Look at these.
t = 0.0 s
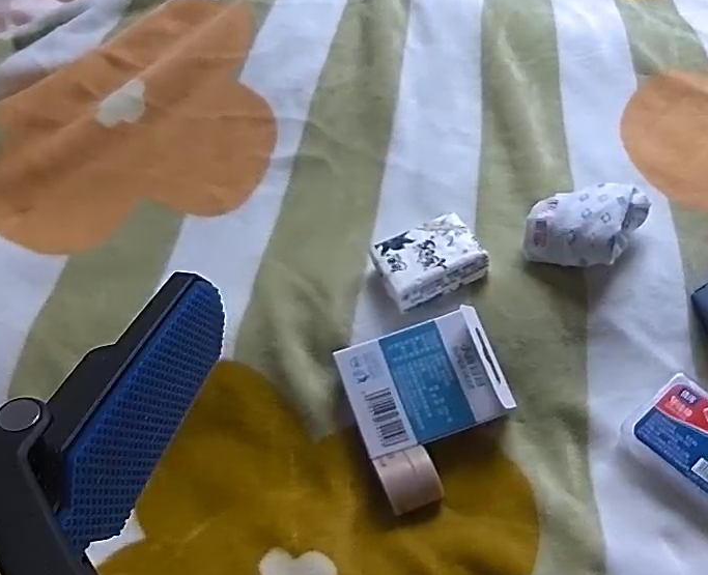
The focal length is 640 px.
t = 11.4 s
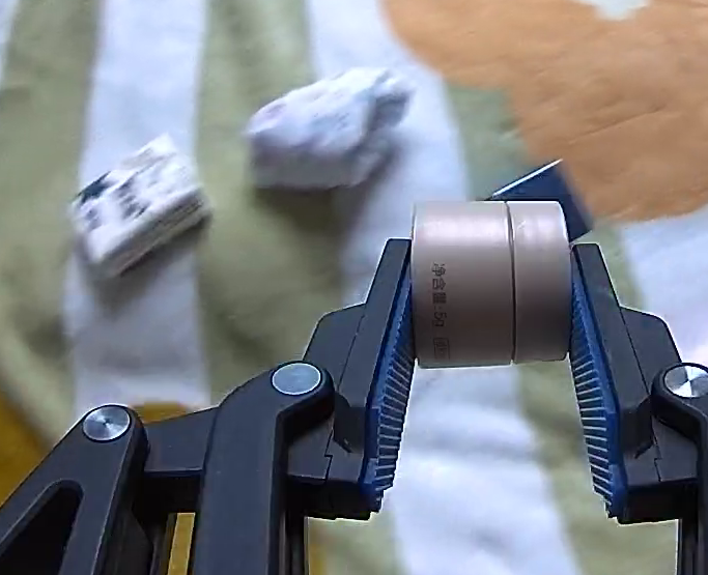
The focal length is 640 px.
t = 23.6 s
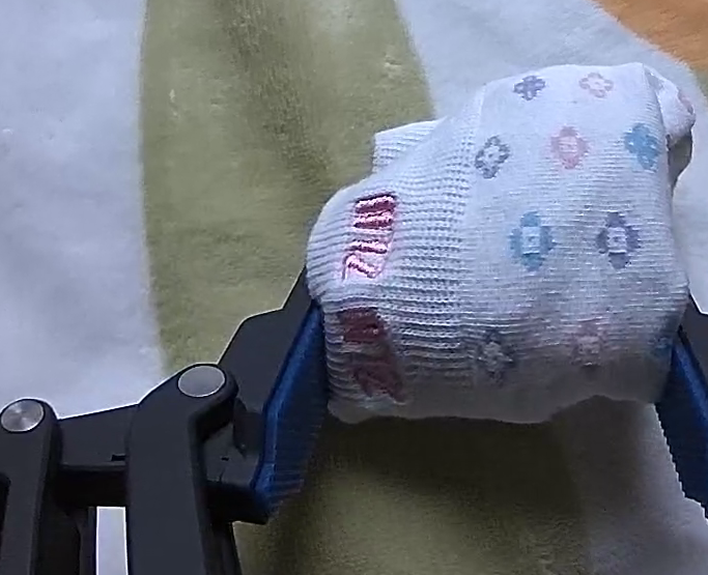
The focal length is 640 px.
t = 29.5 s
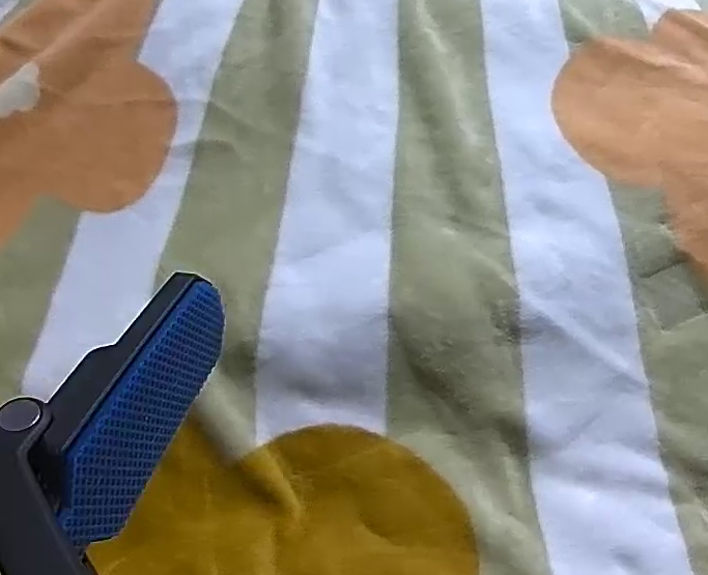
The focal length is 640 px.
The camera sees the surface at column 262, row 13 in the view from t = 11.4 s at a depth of 35.8 cm.
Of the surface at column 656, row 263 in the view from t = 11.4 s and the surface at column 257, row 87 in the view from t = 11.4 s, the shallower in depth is the surface at column 656, row 263 in the view from t = 11.4 s.
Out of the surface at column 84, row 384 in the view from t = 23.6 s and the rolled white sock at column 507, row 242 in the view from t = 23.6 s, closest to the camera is the rolled white sock at column 507, row 242 in the view from t = 23.6 s.
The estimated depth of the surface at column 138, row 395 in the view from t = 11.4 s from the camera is 29.8 cm.
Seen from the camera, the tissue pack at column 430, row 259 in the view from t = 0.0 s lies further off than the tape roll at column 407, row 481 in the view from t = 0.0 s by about 5.8 cm.
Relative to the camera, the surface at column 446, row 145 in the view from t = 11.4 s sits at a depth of 32.0 cm.
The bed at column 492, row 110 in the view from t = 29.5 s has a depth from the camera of 42.8 cm.
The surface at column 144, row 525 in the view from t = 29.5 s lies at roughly 31.1 cm from the camera.
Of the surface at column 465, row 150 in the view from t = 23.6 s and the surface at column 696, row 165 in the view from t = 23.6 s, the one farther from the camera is the surface at column 696, row 165 in the view from t = 23.6 s.
